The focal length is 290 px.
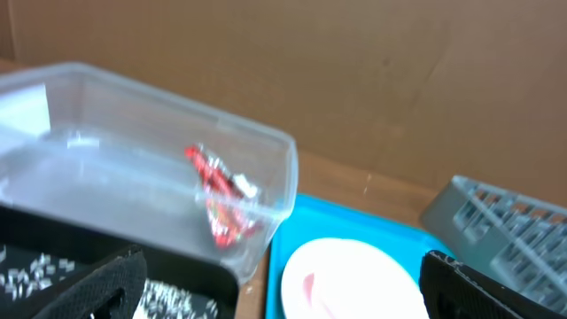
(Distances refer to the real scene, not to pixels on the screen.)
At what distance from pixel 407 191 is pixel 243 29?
49.0 cm

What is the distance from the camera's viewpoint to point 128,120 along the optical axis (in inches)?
15.93

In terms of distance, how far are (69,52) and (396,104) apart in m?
0.661

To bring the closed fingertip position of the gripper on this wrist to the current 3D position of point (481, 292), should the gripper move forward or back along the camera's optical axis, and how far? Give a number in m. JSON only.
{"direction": "back", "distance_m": 0.028}

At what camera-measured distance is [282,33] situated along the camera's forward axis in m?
0.535

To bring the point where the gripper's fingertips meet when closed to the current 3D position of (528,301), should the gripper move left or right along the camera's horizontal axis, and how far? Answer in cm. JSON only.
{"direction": "right", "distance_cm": 5.4}

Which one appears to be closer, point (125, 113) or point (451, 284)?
point (451, 284)

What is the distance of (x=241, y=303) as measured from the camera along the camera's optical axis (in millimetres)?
285

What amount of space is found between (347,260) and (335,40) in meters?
0.399

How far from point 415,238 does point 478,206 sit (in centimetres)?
11.1

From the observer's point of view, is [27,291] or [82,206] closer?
[27,291]

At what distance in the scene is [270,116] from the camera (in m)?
0.615

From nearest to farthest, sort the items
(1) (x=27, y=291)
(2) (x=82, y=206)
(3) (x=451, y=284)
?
1. (3) (x=451, y=284)
2. (1) (x=27, y=291)
3. (2) (x=82, y=206)

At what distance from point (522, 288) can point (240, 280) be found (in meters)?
0.367

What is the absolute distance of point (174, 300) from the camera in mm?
262

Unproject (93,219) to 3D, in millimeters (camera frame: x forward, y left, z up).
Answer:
(269, 180, -56)

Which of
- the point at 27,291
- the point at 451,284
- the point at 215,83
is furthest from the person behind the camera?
the point at 215,83

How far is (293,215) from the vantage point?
1.424 ft

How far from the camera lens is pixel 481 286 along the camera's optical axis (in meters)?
0.069

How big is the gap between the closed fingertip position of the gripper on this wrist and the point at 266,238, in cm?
18.5

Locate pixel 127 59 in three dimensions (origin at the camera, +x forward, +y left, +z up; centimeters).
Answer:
(55.7, 30.7, 19.6)

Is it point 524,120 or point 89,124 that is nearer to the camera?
point 89,124

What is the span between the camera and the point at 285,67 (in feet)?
1.856

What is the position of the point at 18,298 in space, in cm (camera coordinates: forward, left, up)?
(22.1, 20.6, -10.7)

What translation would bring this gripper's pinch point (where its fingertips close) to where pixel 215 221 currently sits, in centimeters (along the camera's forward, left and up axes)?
(16.6, 6.2, -2.2)

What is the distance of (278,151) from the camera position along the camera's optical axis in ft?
1.333

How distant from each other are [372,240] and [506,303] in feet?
1.331
